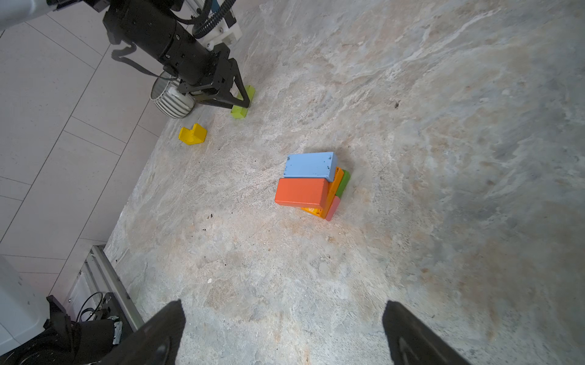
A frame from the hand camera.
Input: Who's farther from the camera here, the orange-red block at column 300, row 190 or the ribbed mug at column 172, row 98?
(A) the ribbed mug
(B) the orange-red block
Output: (A) the ribbed mug
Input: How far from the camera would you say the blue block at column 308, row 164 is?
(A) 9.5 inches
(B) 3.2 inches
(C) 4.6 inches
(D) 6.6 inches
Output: (A) 9.5 inches
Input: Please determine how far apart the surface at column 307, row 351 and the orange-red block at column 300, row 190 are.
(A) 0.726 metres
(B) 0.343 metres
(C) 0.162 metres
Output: (C) 0.162 metres
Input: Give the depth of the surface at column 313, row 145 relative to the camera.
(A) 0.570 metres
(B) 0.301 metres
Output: (B) 0.301 metres
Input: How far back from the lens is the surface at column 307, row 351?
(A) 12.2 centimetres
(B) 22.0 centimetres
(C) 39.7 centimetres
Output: (B) 22.0 centimetres
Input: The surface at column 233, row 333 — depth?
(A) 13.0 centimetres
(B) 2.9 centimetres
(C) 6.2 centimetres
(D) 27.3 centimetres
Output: (D) 27.3 centimetres
